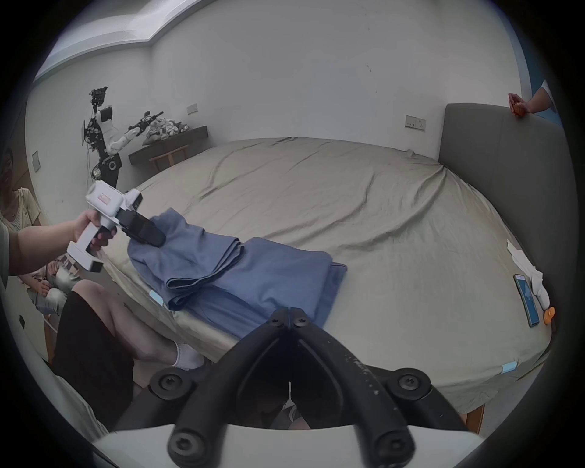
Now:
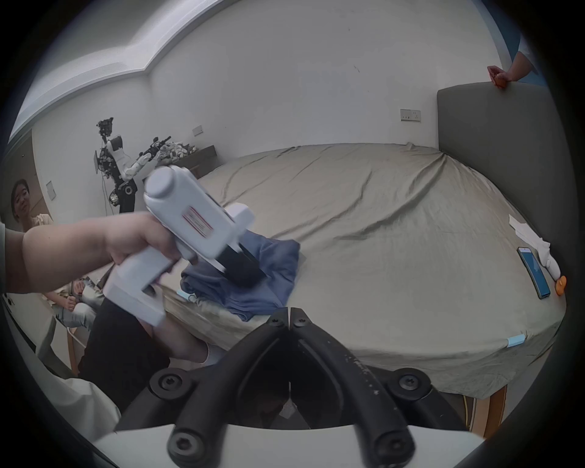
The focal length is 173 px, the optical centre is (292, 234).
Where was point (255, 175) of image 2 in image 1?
[247, 162]
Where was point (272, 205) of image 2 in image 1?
[266, 197]
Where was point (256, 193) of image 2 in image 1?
[247, 182]
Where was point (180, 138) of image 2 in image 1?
[173, 115]
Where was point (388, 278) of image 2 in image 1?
[398, 300]
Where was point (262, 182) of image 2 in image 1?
[255, 170]
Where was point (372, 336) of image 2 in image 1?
[381, 366]
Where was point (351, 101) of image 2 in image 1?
[357, 99]
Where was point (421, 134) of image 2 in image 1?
[423, 143]
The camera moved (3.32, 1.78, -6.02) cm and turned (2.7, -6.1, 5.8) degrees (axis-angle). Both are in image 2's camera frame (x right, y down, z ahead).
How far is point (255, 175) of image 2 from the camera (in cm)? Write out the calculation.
Same point in image 1: (247, 162)
Lens distortion: small
Without the rotation = (247, 162) rotated by (-2.7, 6.1, -5.8) degrees = (260, 177)
Shift in x = 260 - 255 = 5 px, too small to triangulate
Depth by eye ~ 91.5 cm
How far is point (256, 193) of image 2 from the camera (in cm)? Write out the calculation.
Same point in image 1: (247, 182)
Lens distortion: small
Without the rotation = (247, 182) rotated by (-2.7, 6.1, -5.8) degrees = (262, 196)
Shift in x = 262 - 256 = 6 px, too small to triangulate
Depth by eye ~ 69.1 cm
